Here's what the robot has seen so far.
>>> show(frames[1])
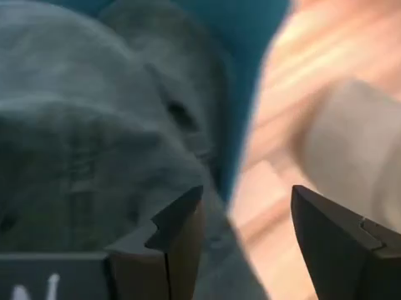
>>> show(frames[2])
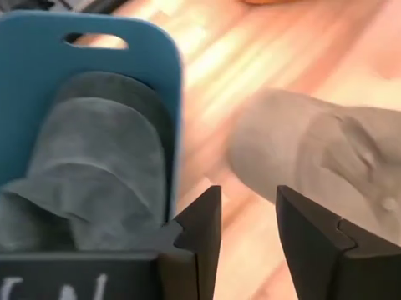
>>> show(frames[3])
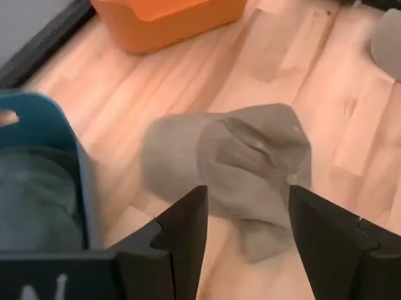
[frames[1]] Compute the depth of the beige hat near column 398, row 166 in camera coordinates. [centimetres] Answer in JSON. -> {"result_cm": 23.9}
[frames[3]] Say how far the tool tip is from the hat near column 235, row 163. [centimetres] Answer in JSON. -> {"result_cm": 22.7}
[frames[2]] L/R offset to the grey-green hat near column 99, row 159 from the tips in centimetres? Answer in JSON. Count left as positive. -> {"left_cm": 12.4}
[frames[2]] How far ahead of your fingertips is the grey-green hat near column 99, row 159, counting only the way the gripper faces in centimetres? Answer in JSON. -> {"result_cm": 12.9}
